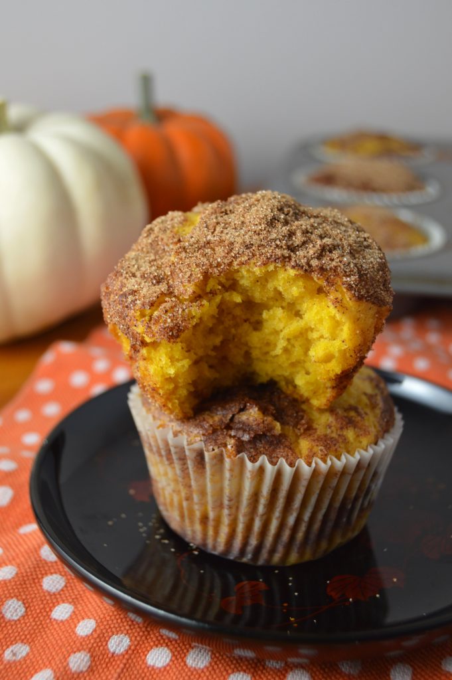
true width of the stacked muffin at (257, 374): 6.1 centimetres
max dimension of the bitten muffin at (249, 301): 7.3 centimetres
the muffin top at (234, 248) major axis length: 6.7 centimetres
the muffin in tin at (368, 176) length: 5.9 centimetres
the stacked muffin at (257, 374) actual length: 9.6 centimetres
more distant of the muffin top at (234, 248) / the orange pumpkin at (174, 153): the orange pumpkin
